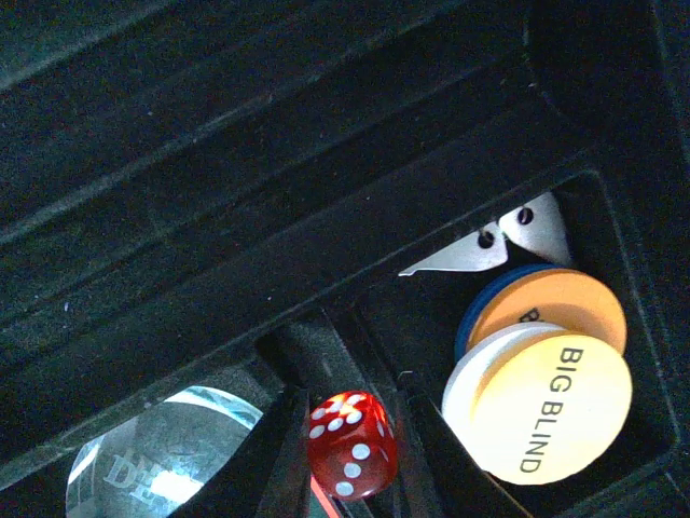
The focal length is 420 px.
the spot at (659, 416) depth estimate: 0.130 metres.
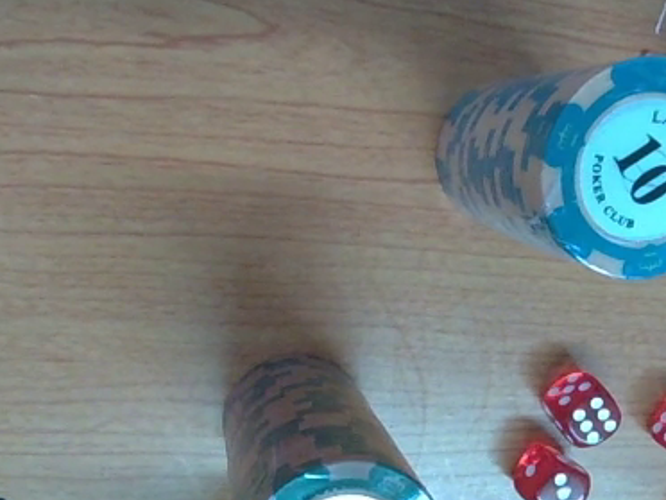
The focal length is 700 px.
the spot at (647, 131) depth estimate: 0.125 metres.
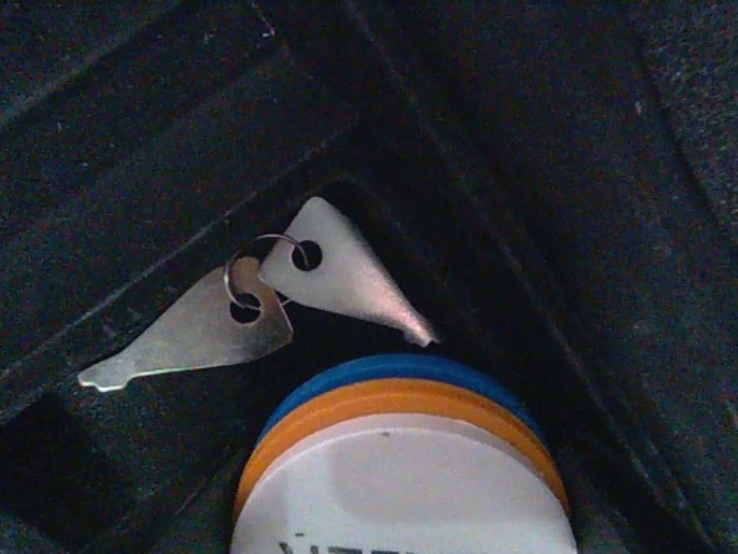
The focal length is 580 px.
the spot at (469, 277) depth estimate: 0.079 metres.
